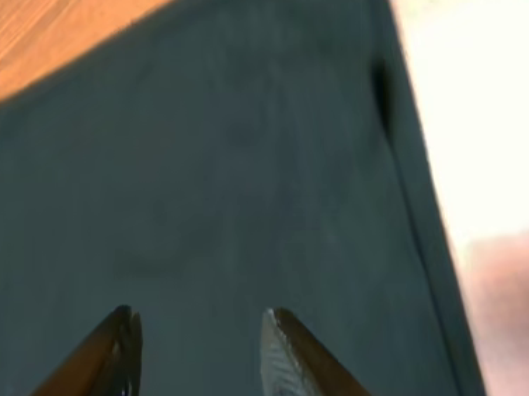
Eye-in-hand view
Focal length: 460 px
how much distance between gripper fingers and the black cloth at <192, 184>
180 mm

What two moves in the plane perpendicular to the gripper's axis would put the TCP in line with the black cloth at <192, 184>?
left: 5 mm, then down: 53 mm

